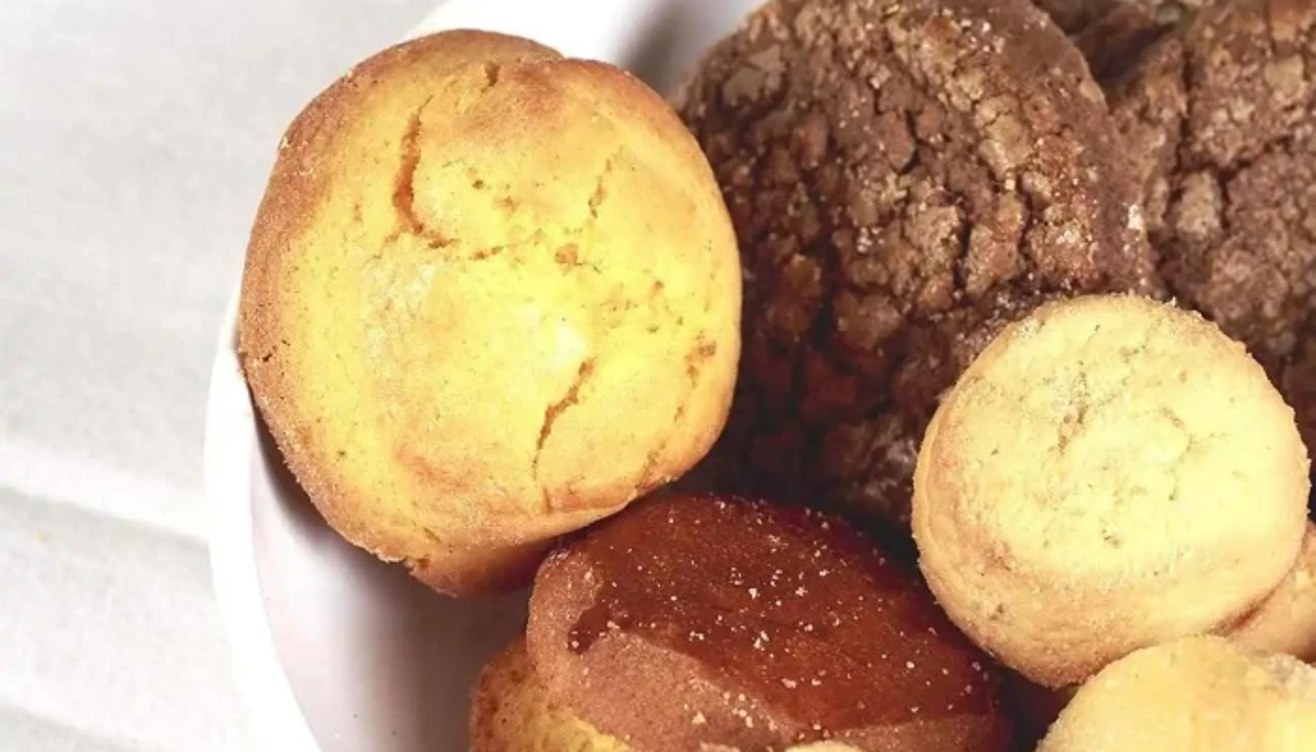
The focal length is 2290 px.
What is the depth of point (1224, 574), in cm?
28.5
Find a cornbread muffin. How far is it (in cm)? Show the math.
Position in the image: (487, 303)
Endpoints: (446, 589), (525, 44)
Apparent size = sqrt((525 - 446)^2 + (589 - 44)^2) = 551 px
Physical size ≈ 7.3 cm
Depth = focal length * physical size / apparent size = 2290 * 7.3 / 551 = 30.3 cm
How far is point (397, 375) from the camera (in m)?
0.298
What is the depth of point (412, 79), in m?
0.311
